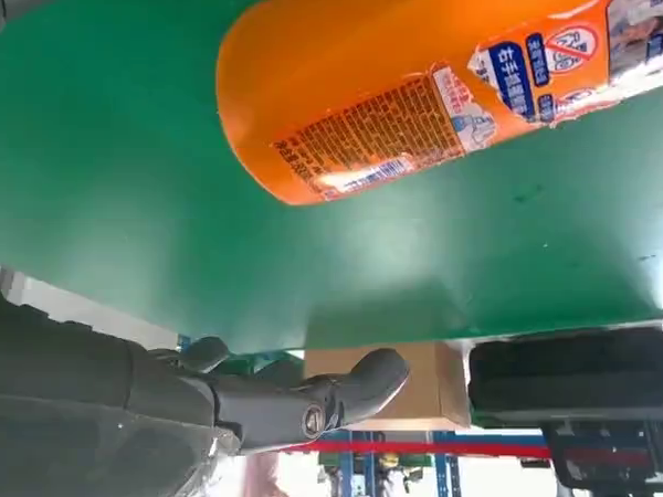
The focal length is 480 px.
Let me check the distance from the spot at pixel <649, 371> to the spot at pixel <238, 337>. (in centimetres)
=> Roughly 54.4cm.
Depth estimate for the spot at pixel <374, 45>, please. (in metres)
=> Close to 0.153m.
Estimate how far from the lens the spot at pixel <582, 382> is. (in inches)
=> I'd estimate 25.5in.
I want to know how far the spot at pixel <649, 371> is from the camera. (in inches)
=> 24.7in, roughly.
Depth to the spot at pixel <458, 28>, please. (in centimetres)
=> Roughly 14.6cm.
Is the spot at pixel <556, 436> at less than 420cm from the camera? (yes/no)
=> yes
